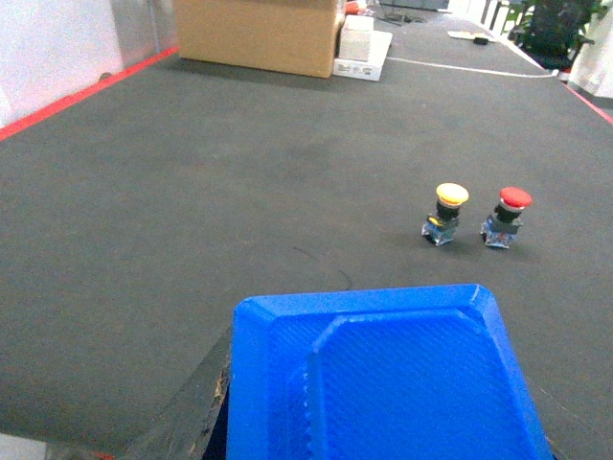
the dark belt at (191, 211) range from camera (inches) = 21.4
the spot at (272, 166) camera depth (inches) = 26.3
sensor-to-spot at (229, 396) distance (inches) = 2.5
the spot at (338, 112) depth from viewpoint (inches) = 35.6
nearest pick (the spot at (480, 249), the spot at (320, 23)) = spot at (480, 249)
